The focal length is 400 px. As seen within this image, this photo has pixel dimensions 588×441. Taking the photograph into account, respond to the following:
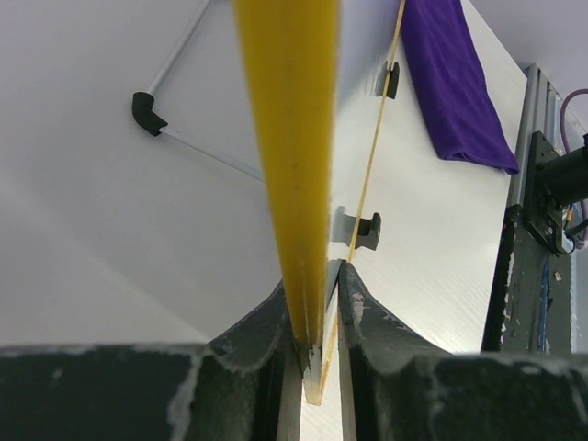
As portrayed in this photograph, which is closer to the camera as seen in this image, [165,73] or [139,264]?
[139,264]

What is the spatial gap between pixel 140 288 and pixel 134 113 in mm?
97

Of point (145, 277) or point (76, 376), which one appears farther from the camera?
point (145, 277)

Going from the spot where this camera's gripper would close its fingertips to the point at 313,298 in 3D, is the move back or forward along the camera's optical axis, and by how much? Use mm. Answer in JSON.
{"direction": "back", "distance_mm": 71}

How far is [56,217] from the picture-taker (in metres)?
0.191

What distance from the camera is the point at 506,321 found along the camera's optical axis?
35.5cm

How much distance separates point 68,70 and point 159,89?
46 millimetres

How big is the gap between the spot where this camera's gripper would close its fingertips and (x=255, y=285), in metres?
0.091

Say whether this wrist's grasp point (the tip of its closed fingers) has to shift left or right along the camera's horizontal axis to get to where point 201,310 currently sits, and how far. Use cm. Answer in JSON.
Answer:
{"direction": "left", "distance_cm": 5.8}

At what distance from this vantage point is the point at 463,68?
459 millimetres

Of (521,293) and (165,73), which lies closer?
(165,73)

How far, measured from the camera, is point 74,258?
7.43 inches

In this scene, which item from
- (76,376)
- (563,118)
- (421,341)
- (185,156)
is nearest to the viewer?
(76,376)

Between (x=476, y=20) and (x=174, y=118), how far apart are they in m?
0.545

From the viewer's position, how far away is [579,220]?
0.527m

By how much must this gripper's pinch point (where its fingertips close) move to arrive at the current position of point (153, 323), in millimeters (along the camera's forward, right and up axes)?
(48, -77, -31)

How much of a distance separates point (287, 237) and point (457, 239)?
0.334 metres

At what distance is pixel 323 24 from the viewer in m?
0.038

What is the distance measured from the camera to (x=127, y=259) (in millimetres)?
201

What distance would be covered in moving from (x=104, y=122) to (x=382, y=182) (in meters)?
0.206

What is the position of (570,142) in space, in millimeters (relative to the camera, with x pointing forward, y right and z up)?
(626, 463, 130)

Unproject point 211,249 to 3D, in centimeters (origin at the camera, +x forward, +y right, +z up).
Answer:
(22.6, -4.5, -1.6)

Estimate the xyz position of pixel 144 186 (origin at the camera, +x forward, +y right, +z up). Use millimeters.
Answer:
(218, -79, 18)

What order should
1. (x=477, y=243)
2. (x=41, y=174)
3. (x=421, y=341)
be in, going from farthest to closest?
(x=477, y=243), (x=41, y=174), (x=421, y=341)

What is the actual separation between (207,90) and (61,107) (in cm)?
8.6

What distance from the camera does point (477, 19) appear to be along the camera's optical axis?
0.581 m

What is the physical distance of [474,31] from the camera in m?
0.559
